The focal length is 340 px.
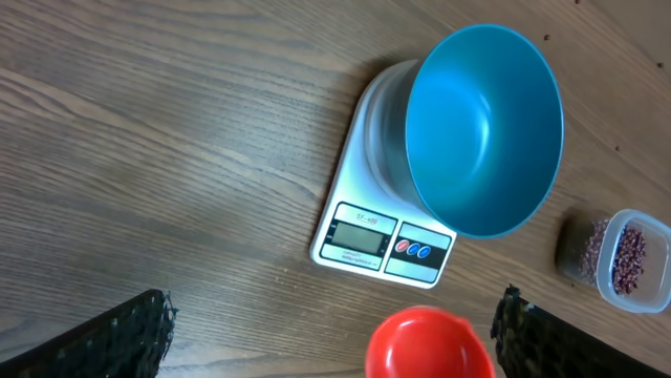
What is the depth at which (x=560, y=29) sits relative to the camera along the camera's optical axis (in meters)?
0.439

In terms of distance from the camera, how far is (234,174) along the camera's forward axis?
290 mm

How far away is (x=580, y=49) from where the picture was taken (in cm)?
45.9

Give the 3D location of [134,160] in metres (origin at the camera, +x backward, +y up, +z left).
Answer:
(-0.259, 0.023, 0.155)

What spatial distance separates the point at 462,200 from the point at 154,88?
284mm

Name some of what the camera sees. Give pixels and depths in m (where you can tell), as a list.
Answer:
- bright-blue bowl [482,125]: 0.338 m
- white scale [366,236]: 0.325 m
- clear tub [629,261]

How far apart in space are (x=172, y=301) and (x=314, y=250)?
12.4cm

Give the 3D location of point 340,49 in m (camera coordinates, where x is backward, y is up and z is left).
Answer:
(-0.320, 0.131, -0.003)

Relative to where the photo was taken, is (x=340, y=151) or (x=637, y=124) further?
(x=637, y=124)

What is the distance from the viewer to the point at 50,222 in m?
0.242

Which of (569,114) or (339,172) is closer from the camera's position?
(339,172)

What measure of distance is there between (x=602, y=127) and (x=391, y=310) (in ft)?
1.358

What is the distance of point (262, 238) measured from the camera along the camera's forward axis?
0.303 metres

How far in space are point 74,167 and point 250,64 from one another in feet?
0.503

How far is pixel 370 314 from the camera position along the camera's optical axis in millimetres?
355

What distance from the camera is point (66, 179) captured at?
0.798ft

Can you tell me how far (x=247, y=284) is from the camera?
0.989ft

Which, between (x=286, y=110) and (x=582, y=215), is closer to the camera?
(x=286, y=110)
